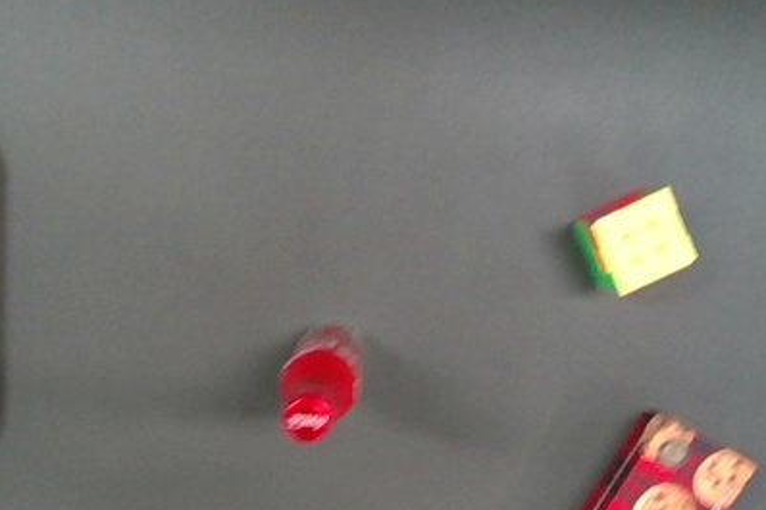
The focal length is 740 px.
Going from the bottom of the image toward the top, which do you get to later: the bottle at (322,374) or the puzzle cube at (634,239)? the puzzle cube
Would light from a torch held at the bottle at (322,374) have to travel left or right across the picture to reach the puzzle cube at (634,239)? right
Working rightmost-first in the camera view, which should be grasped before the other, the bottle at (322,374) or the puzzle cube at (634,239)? the puzzle cube
